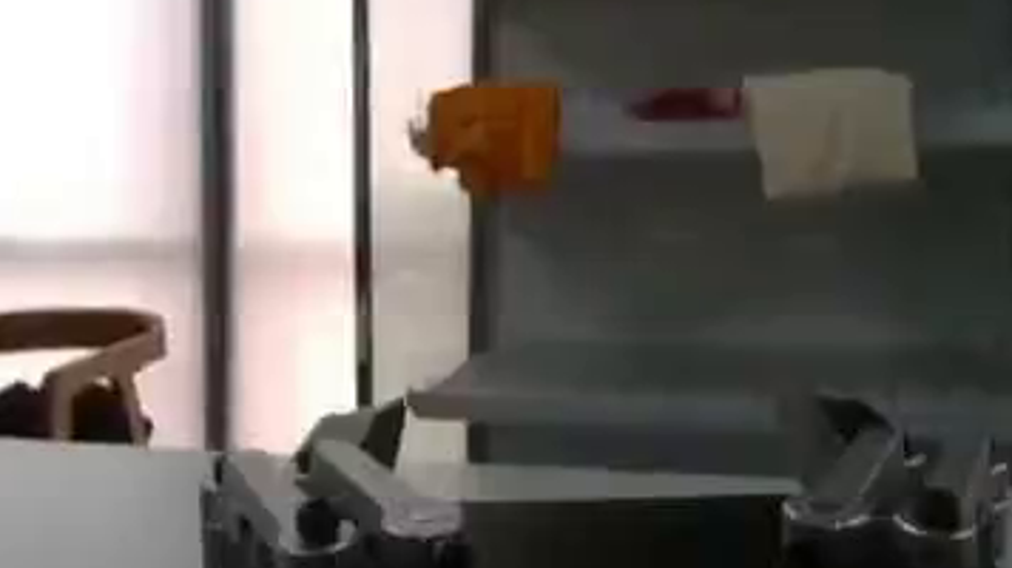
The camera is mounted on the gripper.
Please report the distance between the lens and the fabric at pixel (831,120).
It's roughly 46.5 in from the lens.
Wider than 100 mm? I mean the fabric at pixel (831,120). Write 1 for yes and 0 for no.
1
